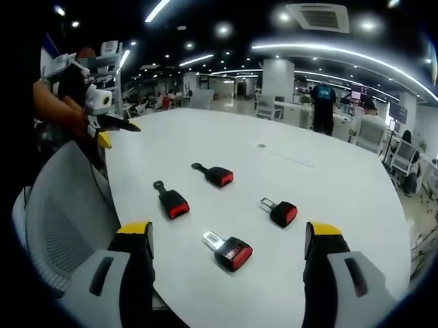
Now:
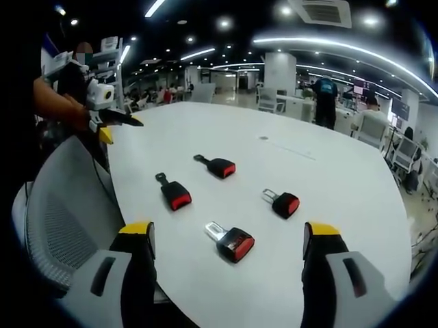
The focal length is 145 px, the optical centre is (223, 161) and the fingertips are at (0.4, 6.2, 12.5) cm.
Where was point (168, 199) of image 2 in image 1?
[165, 207]
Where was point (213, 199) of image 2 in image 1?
[210, 208]
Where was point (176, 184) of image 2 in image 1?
[174, 193]
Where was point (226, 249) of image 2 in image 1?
[224, 258]
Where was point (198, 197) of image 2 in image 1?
[196, 206]
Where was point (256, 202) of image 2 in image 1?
[254, 211]
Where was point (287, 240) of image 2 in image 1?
[285, 249]
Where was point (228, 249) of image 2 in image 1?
[226, 258]
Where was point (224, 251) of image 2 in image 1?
[222, 261]
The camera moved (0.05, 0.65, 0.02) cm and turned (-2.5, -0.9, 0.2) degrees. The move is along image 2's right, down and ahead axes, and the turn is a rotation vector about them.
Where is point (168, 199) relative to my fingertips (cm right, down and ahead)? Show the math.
Match in image 1: (165, 207)
Lens distortion: small
With the camera's turn undone = (165, 207) rotated by (2.5, 0.9, -0.2) degrees = (168, 200)
Shift in y = 200 - 199 = 1 px, too small to triangulate
Depth ≈ 28.5 cm
Right of the camera ≈ -11.8 cm
Down from the camera ≈ 7.9 cm
Offset = (right, down, depth) - fingertips = (-11.8, 7.9, 28.5) - (0.4, 6.2, 12.5) = (-12.2, 1.7, 16.0) cm
Is that point where the fingertips would close? no
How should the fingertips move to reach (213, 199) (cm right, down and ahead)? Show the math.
Match in image 1: (210, 208)
Lens distortion: small
With the camera's turn undone = (210, 208) rotated by (2.5, 0.9, -0.2) degrees = (213, 201)
Shift in y = 201 - 199 = 2 px, too small to triangulate
Depth ≈ 32.9 cm
Right of the camera ≈ -2.5 cm
Down from the camera ≈ 8.7 cm
Offset = (right, down, depth) - fingertips = (-2.5, 8.7, 32.9) - (0.4, 6.2, 12.5) = (-2.9, 2.5, 20.4) cm
Is that point where the fingertips would close? no
